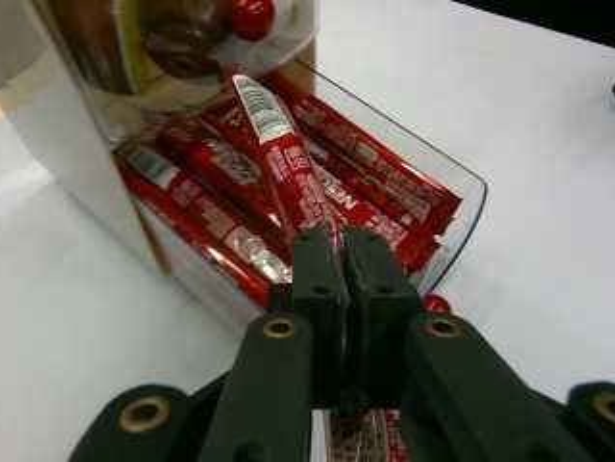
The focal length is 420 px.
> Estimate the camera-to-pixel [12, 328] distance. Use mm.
223 mm
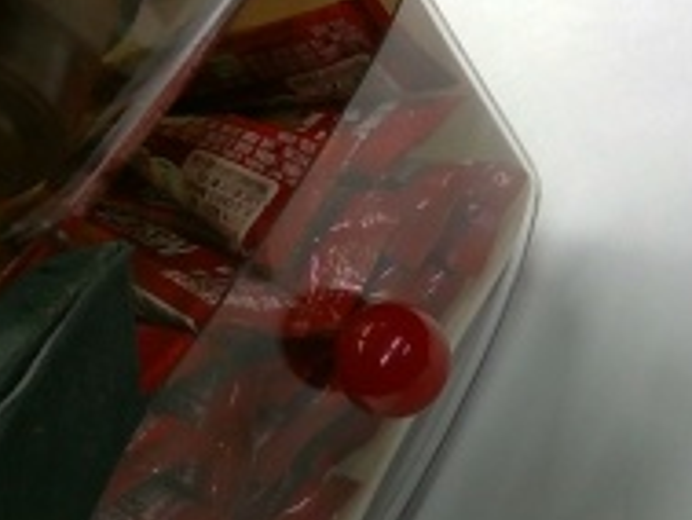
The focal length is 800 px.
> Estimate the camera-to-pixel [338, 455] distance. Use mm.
143 mm
